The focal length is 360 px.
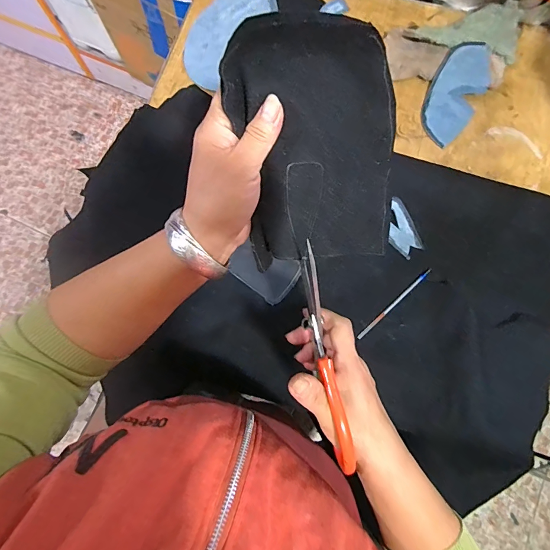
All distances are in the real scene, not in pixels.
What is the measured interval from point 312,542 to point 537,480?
3.075 feet

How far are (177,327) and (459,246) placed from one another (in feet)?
1.246

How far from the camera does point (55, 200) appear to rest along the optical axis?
1.116m

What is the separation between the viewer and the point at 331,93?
0.854 ft

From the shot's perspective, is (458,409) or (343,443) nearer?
(343,443)

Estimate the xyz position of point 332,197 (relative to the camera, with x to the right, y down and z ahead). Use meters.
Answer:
(0.045, -0.061, 0.287)

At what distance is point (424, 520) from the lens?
28.2cm

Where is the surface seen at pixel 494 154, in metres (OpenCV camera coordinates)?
(0.306, -0.168, 0.504)

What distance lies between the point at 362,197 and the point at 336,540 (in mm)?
262

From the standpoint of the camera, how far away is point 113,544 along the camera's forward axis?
198 mm

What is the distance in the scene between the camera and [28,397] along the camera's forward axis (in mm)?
272

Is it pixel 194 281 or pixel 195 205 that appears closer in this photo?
pixel 195 205

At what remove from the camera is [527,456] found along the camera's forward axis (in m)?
0.434

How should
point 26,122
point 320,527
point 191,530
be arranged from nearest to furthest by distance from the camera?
1. point 191,530
2. point 320,527
3. point 26,122

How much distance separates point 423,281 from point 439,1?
46.0 cm

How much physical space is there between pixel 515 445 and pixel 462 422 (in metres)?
0.077

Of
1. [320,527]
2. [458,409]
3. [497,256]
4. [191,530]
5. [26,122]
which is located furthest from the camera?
[26,122]

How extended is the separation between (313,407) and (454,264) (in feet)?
0.996

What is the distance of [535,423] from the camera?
42.1 cm

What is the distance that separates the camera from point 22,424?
26.3 centimetres

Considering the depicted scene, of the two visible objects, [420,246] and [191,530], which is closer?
[191,530]

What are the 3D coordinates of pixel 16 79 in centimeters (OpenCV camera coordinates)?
(-92.4, -69.9, 129.4)

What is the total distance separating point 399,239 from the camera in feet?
1.553
